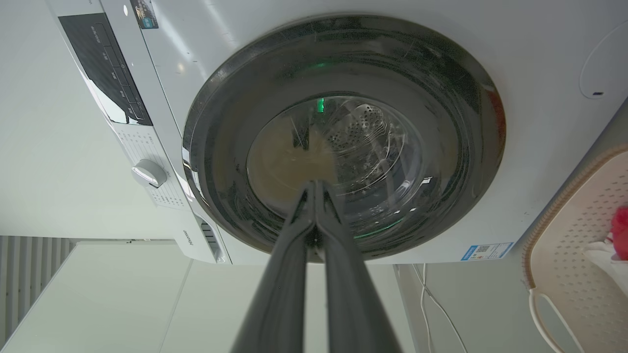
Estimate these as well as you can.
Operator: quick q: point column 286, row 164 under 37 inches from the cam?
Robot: yes
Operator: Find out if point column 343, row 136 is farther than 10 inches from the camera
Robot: yes
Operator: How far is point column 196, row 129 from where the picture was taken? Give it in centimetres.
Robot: 32.5 centimetres
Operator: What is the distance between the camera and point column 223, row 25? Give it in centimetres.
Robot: 28.8 centimetres
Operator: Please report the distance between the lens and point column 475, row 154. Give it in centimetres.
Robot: 36.3 centimetres
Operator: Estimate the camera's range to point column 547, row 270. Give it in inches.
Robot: 16.6 inches
